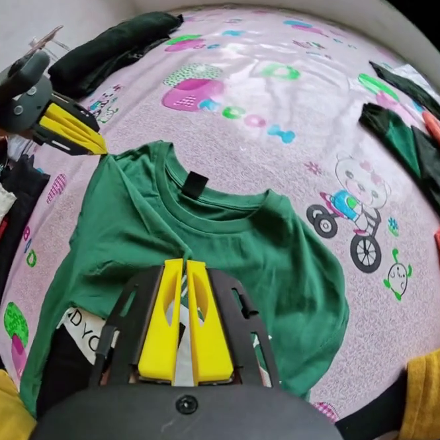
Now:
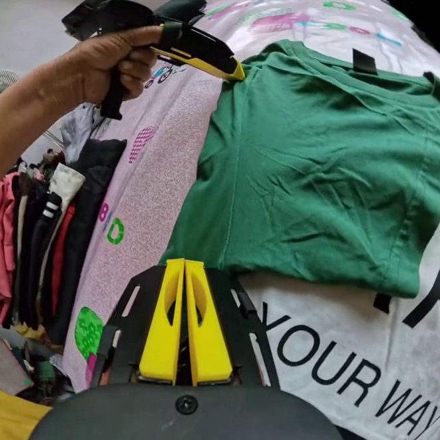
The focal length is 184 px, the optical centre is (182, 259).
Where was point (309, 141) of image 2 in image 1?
[117, 251]
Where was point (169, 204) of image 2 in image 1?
[59, 254]
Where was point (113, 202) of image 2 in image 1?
[33, 229]
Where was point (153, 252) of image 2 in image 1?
[50, 281]
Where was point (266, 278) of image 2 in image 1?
[87, 312]
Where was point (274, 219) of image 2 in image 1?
[90, 289]
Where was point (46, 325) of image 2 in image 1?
out of view
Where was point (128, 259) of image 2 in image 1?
[37, 279]
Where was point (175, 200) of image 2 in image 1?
[62, 253]
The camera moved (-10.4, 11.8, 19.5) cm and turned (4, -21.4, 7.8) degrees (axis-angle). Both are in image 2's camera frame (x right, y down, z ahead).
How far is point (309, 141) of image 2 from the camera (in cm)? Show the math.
Match in image 1: (117, 251)
Lens distortion: too large to triangulate
Estimated depth ≈ 11.9 cm
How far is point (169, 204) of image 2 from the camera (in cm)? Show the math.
Match in image 1: (59, 254)
Lens distortion: too large to triangulate
Estimated depth ≈ 23.9 cm
